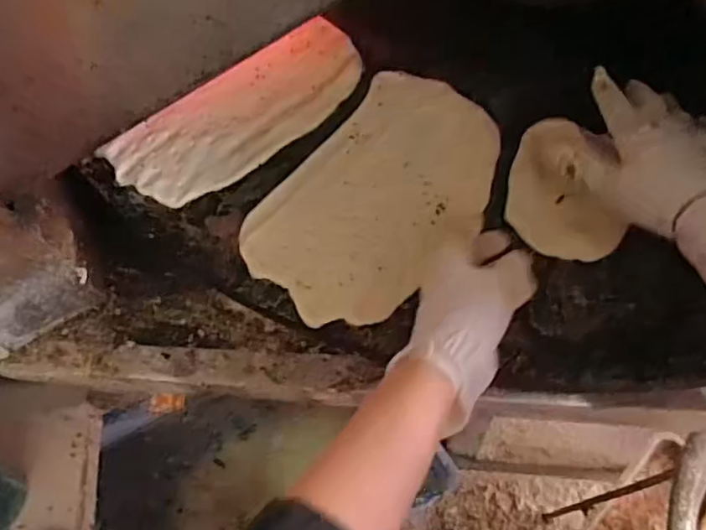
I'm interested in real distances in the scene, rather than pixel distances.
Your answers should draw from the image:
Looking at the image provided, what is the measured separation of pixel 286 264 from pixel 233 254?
0.151 ft

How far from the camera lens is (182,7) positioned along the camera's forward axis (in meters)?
0.41

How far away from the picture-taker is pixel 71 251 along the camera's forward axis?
0.52 metres

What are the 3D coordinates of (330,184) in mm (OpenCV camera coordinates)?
(-19, -68, 535)

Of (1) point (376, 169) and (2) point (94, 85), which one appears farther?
(1) point (376, 169)

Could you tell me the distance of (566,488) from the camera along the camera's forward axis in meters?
1.29

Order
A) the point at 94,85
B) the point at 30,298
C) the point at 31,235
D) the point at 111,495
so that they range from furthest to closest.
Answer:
the point at 111,495 > the point at 30,298 > the point at 31,235 > the point at 94,85

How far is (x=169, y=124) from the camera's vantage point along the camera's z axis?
56.6 centimetres

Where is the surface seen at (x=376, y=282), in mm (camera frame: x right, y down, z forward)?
(18, 14, 494)

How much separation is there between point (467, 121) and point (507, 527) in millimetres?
982

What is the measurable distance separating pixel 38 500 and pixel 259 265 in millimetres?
306

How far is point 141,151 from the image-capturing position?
0.56 metres

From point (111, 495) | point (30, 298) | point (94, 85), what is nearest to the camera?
point (94, 85)

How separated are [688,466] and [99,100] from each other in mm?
636

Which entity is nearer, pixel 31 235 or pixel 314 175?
pixel 31 235

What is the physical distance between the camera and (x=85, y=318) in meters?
0.57

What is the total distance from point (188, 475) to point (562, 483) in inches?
31.91

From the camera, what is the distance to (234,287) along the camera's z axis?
50.4cm

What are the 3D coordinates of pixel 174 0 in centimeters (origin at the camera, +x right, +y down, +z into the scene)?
(-11.4, -16.9, 40.0)

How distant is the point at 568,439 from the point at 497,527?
0.24 metres

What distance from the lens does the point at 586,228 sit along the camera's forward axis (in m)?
0.50

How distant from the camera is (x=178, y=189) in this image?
0.54 meters
